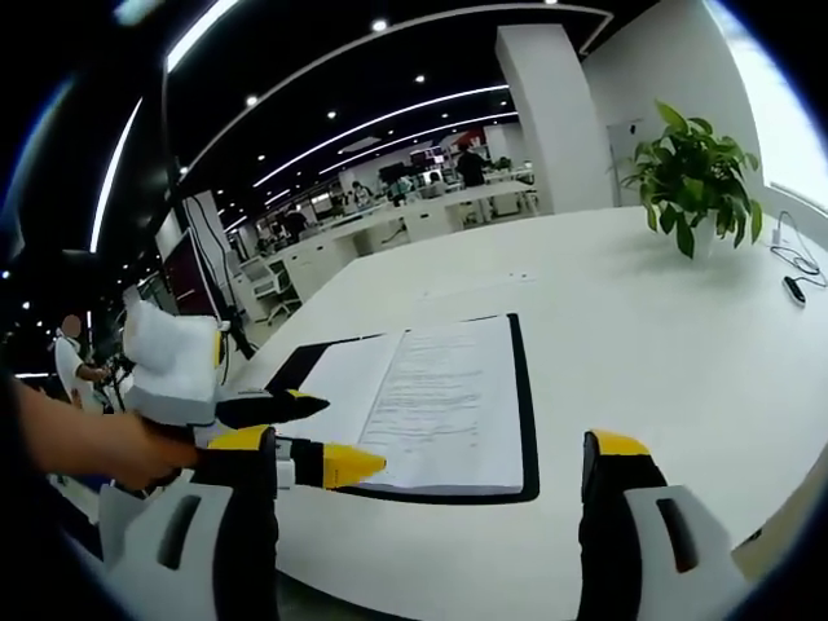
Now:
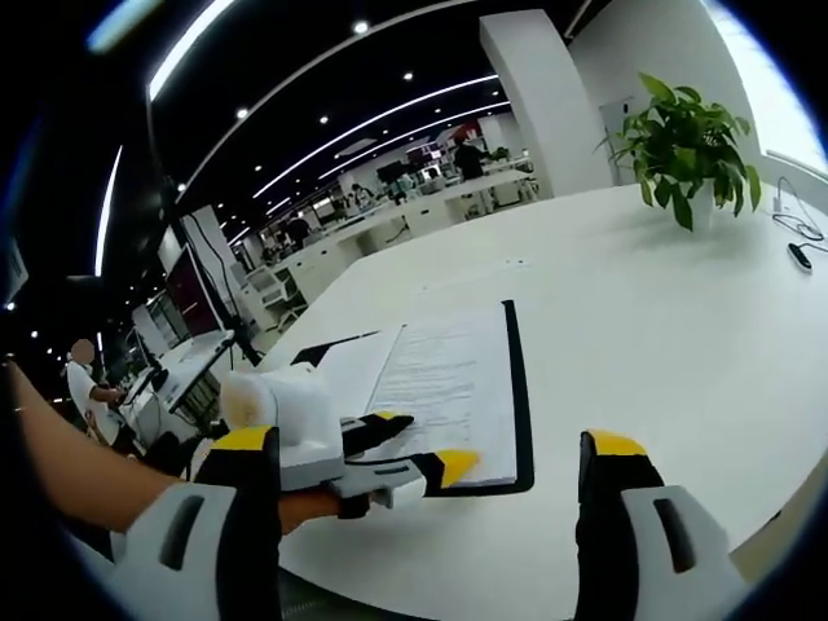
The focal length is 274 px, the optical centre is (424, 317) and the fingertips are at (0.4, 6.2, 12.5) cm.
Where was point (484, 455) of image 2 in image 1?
[491, 464]
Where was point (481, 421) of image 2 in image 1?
[488, 430]
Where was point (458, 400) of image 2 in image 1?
[465, 409]
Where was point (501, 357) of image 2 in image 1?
[506, 369]
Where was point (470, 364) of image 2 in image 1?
[476, 374]
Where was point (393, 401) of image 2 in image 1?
[397, 406]
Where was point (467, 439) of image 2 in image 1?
[473, 447]
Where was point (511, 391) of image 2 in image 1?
[517, 403]
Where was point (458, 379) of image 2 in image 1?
[464, 389]
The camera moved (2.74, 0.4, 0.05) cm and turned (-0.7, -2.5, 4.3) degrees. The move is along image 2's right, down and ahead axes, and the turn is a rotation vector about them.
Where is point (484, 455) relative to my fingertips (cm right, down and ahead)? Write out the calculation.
Same point in image 1: (491, 464)
Lens distortion: too large to triangulate
Depth by eye ≈ 22.1 cm
Right of the camera ≈ 5.4 cm
Down from the camera ≈ 12.4 cm
From the fingertips = (right, down, depth) - fingertips = (5.4, 12.4, 22.1) - (0.4, 6.2, 12.5) = (5.0, 6.2, 9.6) cm
Between the fingers? no
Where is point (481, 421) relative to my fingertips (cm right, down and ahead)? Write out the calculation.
Same point in image 1: (488, 430)
Lens distortion: small
Without the rotation = (488, 430) rotated by (0.7, 2.5, -4.3) degrees = (509, 422)
Disparity in x = 509 - 481 = 28 px
Pixels from centre = 509 - 424 = 85 px
Depth = (focal length · move right - pixels from centre · move ahead) / disparity = (274 · 2.74 - 85 · 0.05) / 28 = (750.76 - 4.25) / 28 = 746.51 / 28 = 26.7 cm
Right of the camera ≈ 6.0 cm
Down from the camera ≈ 10.8 cm
From the fingertips = (right, down, depth) - fingertips = (6.0, 10.8, 26.7) - (0.4, 6.2, 12.5) = (5.6, 4.6, 14.2) cm
Between the fingers? no
